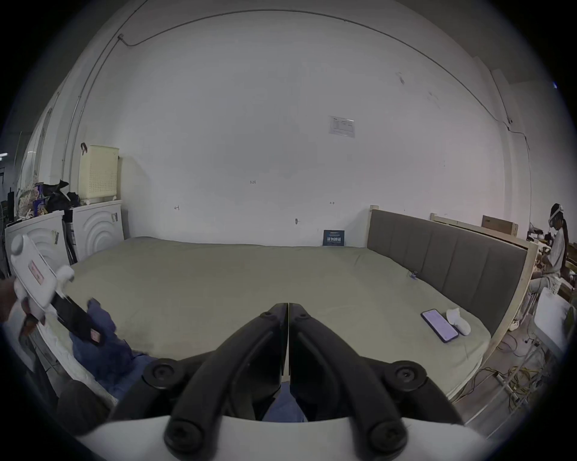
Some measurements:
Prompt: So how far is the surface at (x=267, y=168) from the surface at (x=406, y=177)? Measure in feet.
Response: 4.1 ft

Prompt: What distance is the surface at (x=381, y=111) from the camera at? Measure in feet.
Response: 3.7 ft

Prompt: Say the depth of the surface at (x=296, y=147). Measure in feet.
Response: 3.9 ft

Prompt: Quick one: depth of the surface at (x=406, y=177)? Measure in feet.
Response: 4.2 ft

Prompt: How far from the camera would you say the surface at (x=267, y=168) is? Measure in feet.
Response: 3.9 ft

